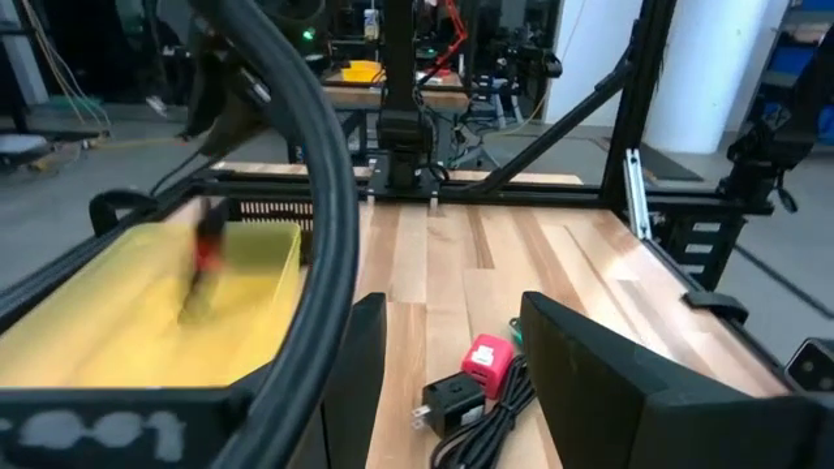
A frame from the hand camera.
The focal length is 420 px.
- How should I move — left/right, up/down — so the gripper aims at the yellow bin seen at (102,338)?
- left by 309 mm / down by 166 mm
- Tell me how much farther the gripper must advance to line up with the plug seen at (452,405).
- 150 mm
- To aim the TCP right at the plug seen at (452,405), is that up or down in the image?
- down
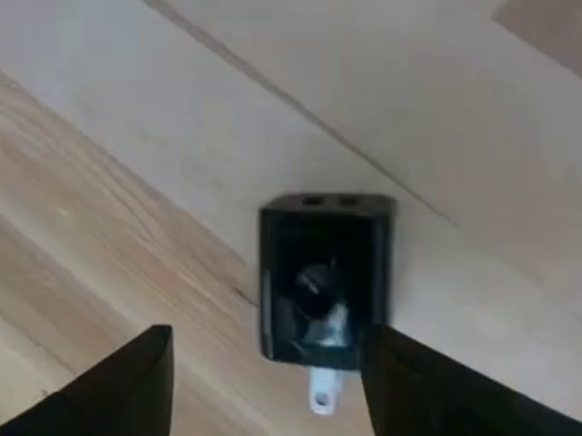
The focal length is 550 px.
- How should I move — left/right, up/down — so the gripper aims at the small black charger block seen at (326,231)?
- right by 13 mm / up by 18 mm
- Tell me how much farther the gripper must advance to line up with the small black charger block seen at (326,231).
- 22 mm
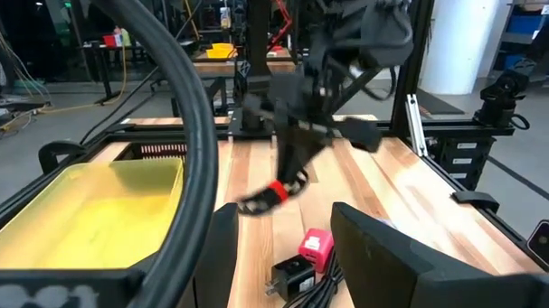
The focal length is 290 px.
- How should I move — left/right, up/down — so the gripper aims at the yellow bin seen at (93,224)?
- left by 265 mm / down by 178 mm
- Tell me how much farther the gripper must advance to line up with the red-pink plug.
- 195 mm
